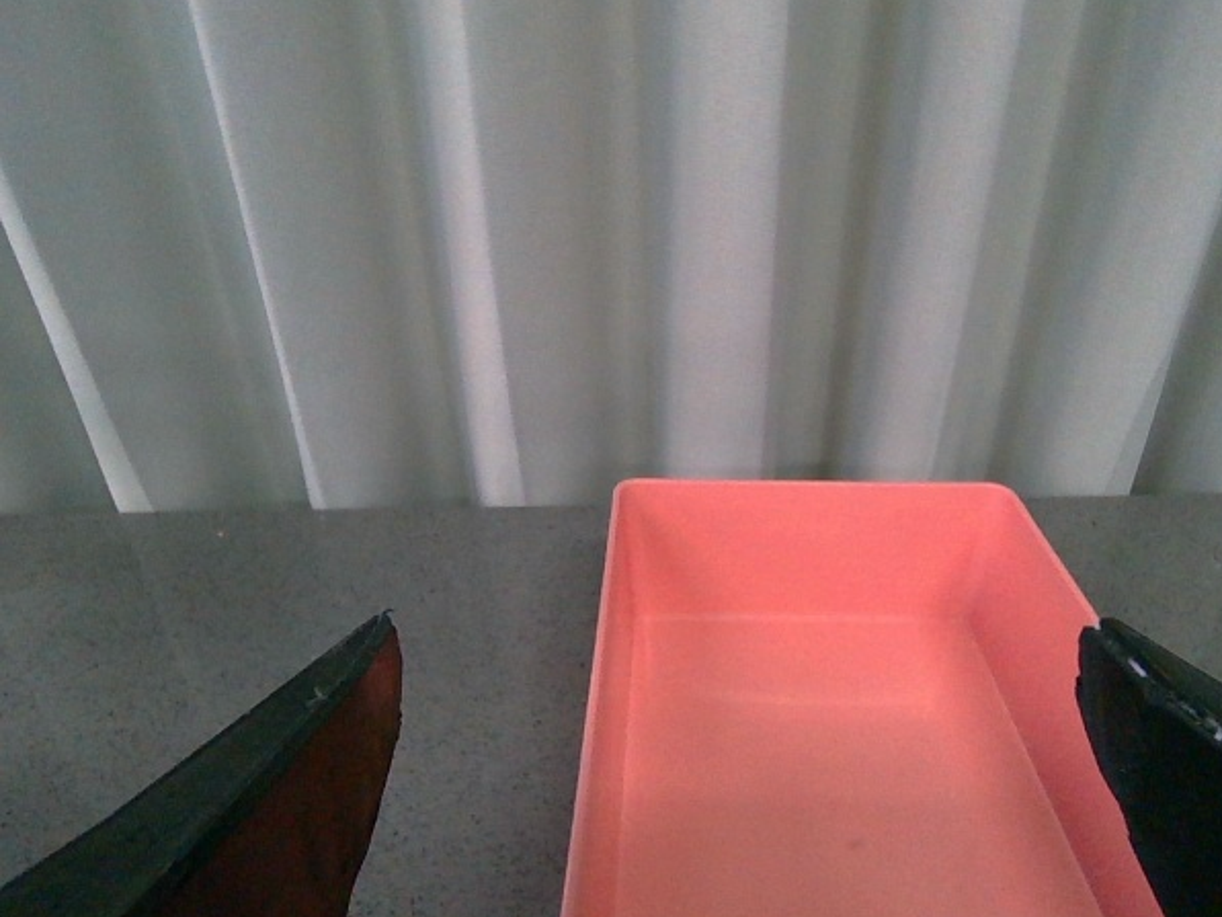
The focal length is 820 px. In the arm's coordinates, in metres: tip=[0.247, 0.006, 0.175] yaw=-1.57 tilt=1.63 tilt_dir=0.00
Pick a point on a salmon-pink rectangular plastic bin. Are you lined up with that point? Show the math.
Salmon-pink rectangular plastic bin: at (835, 745)
Going straight down, the gripper lands: below the image
Error right in the image ≈ 0.084 m
Error up in the image ≈ 0.250 m
Image right, in the arm's axes = (cos(yaw), sin(yaw)) = (cos(-1.57), sin(-1.57)) = (0.001, -1.000)
Image up, in the arm's axes = (-sin(yaw), cos(yaw)) = (1.000, 0.001)
Move = error right × image right + error up × image up = 0.084 × (0.001, -1.000) + 0.250 × (1.000, 0.001) = (0.250, -0.084) m
Target = tip + move = (0.247, 0.006) + (0.250, -0.084) = (0.497, -0.078) m
Length of the move = √(0.250² + (-0.084)²) = 0.264 m
Lined up (within 0.02 m)? 0.264 ≥ 0.02, so no
